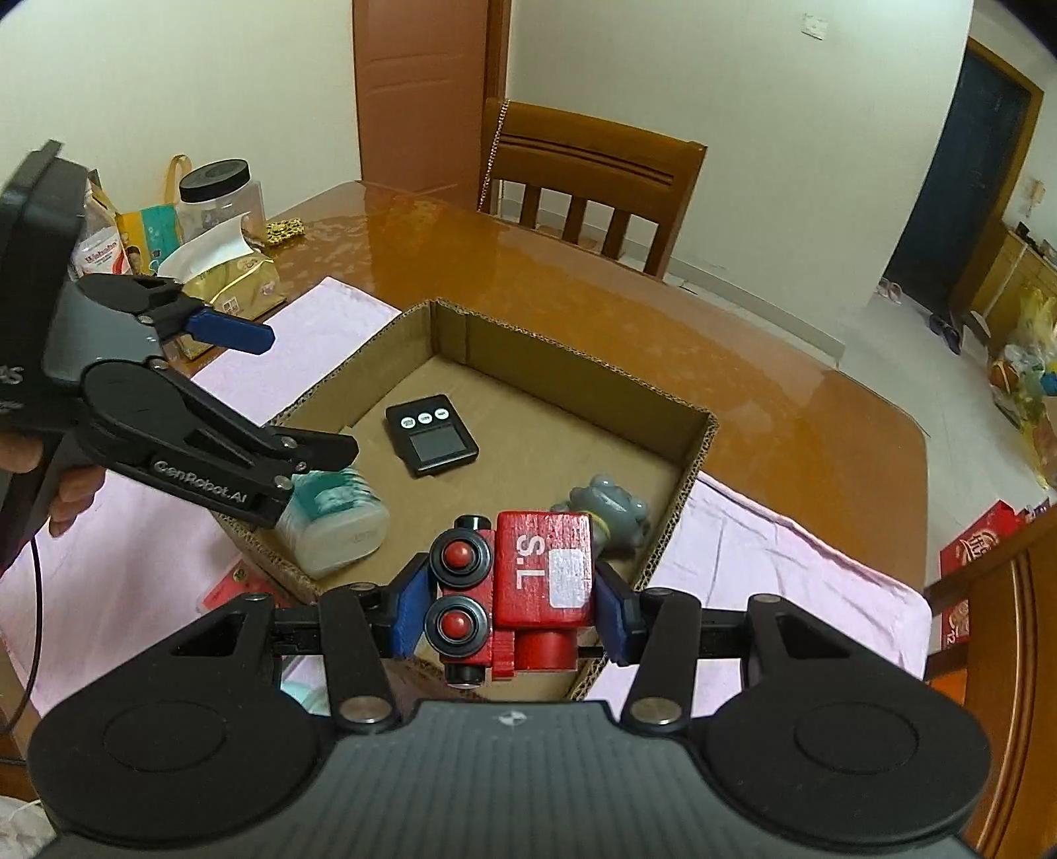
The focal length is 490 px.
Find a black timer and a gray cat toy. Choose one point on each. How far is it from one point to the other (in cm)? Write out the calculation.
Black timer: at (431, 437), depth ≈ 36.0 cm
Gray cat toy: at (618, 514), depth ≈ 29.2 cm
Difference in the image plane ≈ 13.4 cm
Depth difference = 36.0 − 29.2 = 6.8 cm
Distance = √(difference in the image plane² + depth difference²) = √(13.4² + 6.8²) = 15.0 cm
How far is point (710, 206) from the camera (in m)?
1.71
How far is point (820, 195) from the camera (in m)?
1.39
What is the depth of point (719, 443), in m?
0.41
